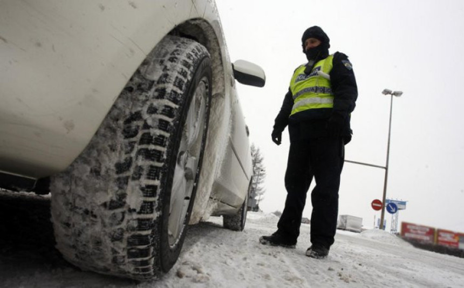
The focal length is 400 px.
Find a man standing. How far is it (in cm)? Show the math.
Pixel: (314, 142)
Edges: (306, 254), (324, 32)
Apparent size = sqrt((324 - 306)**2 + (254 - 32)**2) = 223 px
True size ~ 182.8 cm
Distance = focal length * true size / apparent size = 400 * 182.8 / 223 = 327.9 cm
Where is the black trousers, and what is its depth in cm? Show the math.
Pixel: (322, 193)
Edges: (311, 241), (318, 138)
Apparent size = sqrt((318 - 311)**2 + (241 - 138)**2) = 103 px
True size ~ 83.0 cm
Distance = focal length * true size / apparent size = 400 * 83.0 / 103 = 322.3 cm
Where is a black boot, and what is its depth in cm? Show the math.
Pixel: (278, 240)
Edges: (259, 238), (295, 243)
Apparent size = sqrt((295 - 259)**2 + (243 - 238)**2) = 36 px
True size ~ 31.3 cm
Distance = focal length * true size / apparent size = 400 * 31.3 / 36 = 347.8 cm
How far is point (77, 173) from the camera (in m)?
1.548
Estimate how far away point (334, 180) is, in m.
3.120
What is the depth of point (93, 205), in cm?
155.4
